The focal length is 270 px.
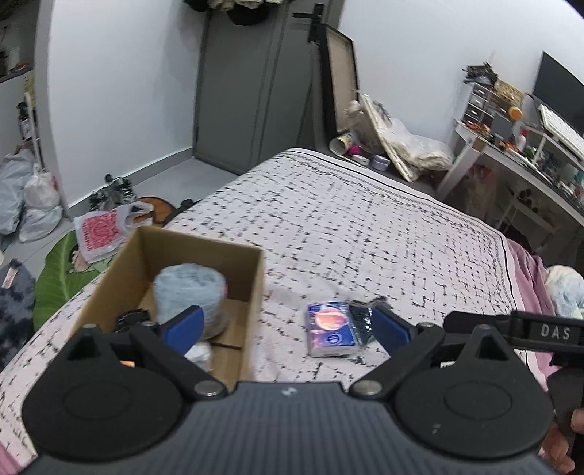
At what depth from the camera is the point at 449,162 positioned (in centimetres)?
78.0

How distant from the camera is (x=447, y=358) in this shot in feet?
0.26

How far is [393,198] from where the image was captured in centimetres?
65.4

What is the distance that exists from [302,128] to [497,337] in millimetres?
1347

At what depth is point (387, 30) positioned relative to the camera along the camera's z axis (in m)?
0.84

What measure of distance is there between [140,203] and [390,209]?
1022 millimetres

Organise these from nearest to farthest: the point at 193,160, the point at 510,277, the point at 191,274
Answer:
the point at 191,274, the point at 510,277, the point at 193,160

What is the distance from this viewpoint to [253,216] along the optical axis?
48.7cm

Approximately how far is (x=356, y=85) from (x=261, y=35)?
0.56m

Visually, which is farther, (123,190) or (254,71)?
(254,71)

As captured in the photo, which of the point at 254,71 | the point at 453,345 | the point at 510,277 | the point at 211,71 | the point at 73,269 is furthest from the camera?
the point at 211,71

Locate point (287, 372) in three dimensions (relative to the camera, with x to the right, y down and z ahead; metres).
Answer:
(-0.002, 0.147, 0.287)

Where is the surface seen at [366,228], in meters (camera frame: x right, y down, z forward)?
(0.154, -0.030, 0.530)

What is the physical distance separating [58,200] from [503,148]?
171.5 cm

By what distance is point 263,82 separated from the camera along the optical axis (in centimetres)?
122.6

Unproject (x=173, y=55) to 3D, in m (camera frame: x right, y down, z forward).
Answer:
(-0.611, -0.998, 1.095)

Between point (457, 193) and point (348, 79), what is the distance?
0.64m

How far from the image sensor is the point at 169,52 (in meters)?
1.06

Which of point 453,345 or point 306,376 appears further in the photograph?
point 306,376

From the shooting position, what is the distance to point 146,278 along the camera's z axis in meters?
0.32

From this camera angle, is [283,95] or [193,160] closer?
[283,95]

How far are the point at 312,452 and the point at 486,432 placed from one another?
37 millimetres

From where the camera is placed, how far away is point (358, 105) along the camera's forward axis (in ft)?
2.90
